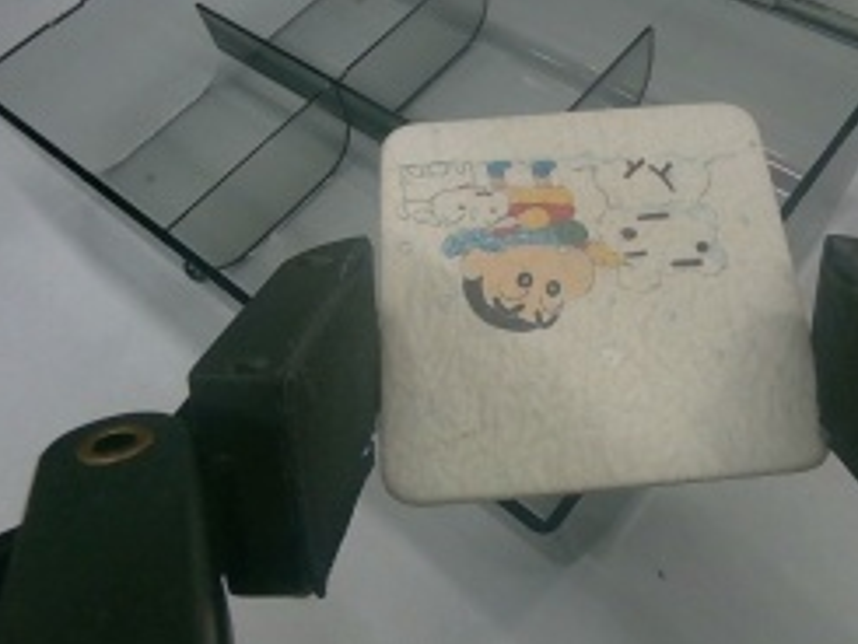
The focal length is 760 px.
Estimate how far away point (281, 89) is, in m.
0.232
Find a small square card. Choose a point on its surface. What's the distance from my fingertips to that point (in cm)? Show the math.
Where the fingertips would meet: pixel (601, 344), depth ≈ 11.2 cm
Small square card: pixel (597, 341), depth ≈ 9.5 cm
Ahead = object depth - fingertip depth = 9.5 - 11.2 = -1.7 cm
Right of the fingertips ≈ -0.2 cm
Down from the fingertips ≈ -0.1 cm
Straight-line distance = √(ahead² + right² + down²) = √((-1.7)² + (-0.2)² + (-0.1)²) = 1.7 cm
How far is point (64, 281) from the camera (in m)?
0.207
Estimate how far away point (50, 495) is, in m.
0.062
